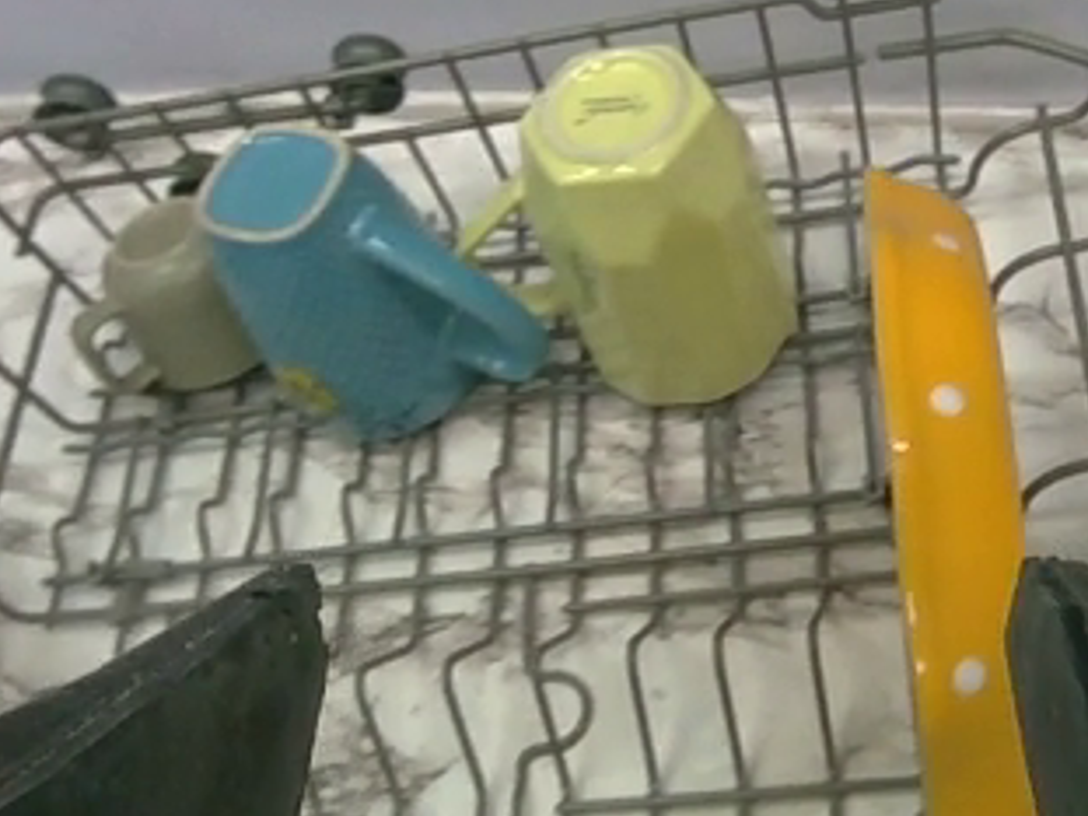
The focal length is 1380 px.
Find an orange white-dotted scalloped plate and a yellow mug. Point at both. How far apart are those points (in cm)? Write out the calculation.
Orange white-dotted scalloped plate: pixel (953, 478), depth ≈ 27.2 cm
Yellow mug: pixel (634, 183), depth ≈ 42.0 cm
Offset across the image ≈ 11.1 cm
Depth offset = 42.0 − 27.2 = 14.8 cm
Straight-line distance = √(offset across the image² + depth offset²) = √(11.1² + 14.8²) = 18.5 cm
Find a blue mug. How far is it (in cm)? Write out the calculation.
Position in the image: (379, 330)
Opposite edges: (216, 169), (457, 399)
Apparent span = √((457 − 216)² + (399 − 169)²) = 333 px
Actual span ≈ 11.8 cm
Depth = focal length × actual span / apparent span = 1380 × 11.8 / 333 = 48.9 cm
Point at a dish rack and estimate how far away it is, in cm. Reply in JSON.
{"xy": [613, 786], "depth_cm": 44.6}
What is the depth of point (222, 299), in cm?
51.4
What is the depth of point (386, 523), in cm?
51.4
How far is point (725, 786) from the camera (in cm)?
44.0
